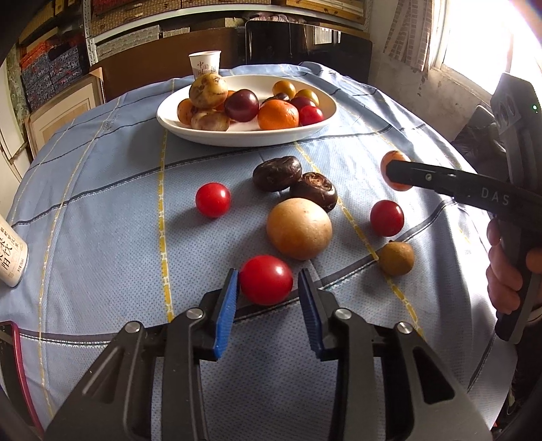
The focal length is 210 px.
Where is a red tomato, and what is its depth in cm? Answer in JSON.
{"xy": [266, 279], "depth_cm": 11.3}
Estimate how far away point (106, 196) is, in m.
0.175
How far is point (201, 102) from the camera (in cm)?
19.6
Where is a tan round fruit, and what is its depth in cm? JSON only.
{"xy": [300, 230], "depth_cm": 13.0}
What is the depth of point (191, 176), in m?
0.194
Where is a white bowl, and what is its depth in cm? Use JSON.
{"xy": [241, 133], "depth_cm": 18.0}
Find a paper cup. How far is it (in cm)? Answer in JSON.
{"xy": [206, 61], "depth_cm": 33.2}
